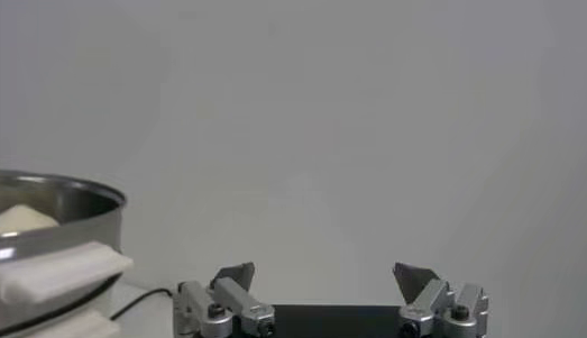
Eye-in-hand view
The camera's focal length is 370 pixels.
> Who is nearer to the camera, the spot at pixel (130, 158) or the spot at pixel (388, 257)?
spot at pixel (388, 257)
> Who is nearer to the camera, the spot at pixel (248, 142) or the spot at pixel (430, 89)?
spot at pixel (430, 89)
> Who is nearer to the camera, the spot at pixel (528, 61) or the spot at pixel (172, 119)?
spot at pixel (528, 61)
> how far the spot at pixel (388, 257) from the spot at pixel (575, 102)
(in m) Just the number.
0.306
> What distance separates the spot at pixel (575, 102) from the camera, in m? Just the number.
0.434
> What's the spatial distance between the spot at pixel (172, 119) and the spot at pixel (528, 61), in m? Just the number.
0.537
